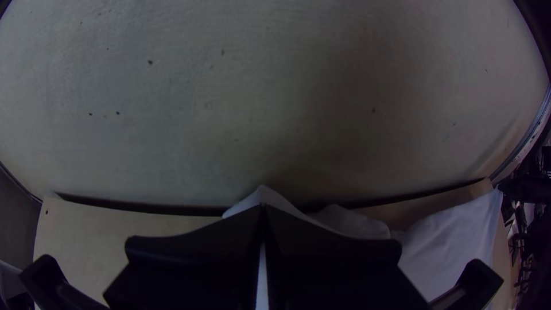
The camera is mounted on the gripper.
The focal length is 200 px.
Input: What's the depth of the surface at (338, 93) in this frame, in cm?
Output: I'd say 12.1 cm.
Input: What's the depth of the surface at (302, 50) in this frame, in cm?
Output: I'd say 9.5 cm.
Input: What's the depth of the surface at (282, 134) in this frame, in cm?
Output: I'd say 14.8 cm.
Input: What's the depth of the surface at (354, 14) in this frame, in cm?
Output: I'd say 7.6 cm.
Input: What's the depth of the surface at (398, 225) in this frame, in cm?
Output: I'd say 23.4 cm.
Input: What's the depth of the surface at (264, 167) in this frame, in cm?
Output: I'd say 18.0 cm.
